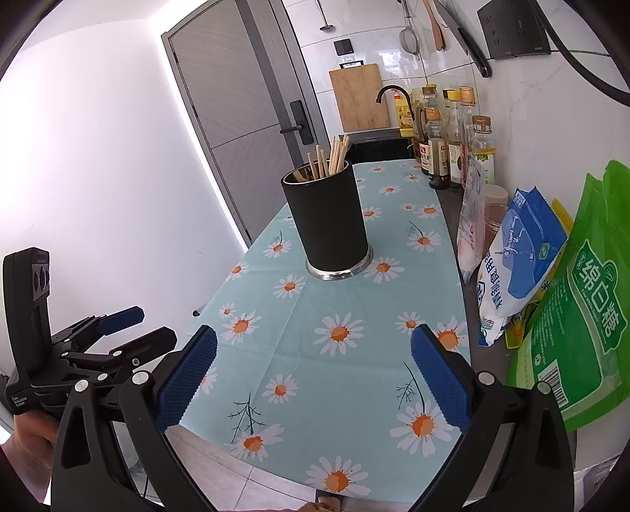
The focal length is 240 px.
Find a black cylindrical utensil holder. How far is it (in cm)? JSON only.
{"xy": [325, 206], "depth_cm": 31.8}
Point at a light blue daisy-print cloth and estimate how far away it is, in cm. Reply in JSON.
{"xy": [314, 390], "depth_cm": 24.7}
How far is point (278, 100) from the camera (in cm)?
118.3
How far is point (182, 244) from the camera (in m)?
1.485
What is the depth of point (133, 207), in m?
1.122
